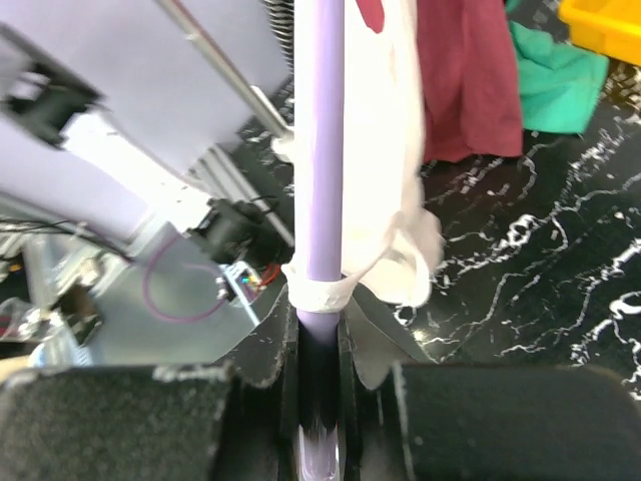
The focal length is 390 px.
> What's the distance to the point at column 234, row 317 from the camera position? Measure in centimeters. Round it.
62 centimeters
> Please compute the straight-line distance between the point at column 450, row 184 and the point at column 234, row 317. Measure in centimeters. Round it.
38 centimeters
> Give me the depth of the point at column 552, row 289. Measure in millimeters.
425 millimeters
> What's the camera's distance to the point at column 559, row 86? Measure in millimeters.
484 millimeters
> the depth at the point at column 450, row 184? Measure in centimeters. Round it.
53 centimeters
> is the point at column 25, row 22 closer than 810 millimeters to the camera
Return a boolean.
true
